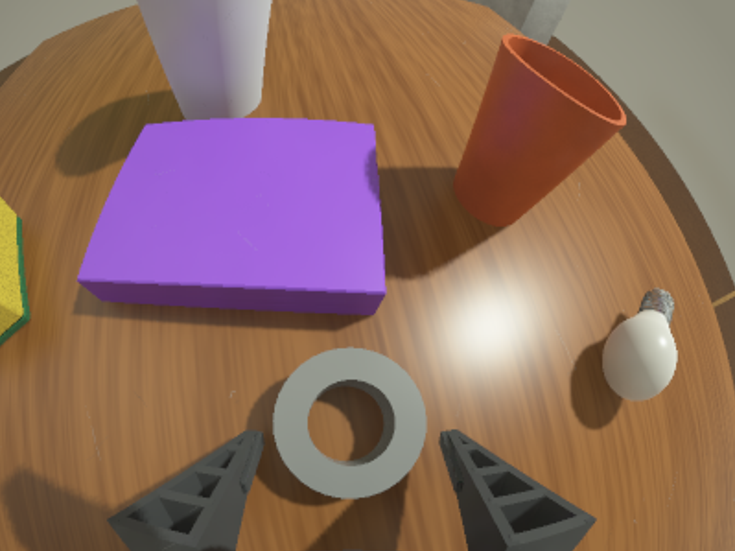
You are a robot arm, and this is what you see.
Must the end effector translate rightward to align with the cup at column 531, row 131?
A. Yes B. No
A. Yes
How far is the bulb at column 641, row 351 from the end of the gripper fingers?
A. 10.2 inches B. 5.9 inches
B. 5.9 inches
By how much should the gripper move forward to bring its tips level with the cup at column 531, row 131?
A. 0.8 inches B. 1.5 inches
B. 1.5 inches
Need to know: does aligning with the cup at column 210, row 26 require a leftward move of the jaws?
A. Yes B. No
A. Yes
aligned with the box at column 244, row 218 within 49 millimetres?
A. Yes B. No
B. No
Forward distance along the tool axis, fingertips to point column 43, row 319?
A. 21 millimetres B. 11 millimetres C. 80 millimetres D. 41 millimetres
A. 21 millimetres
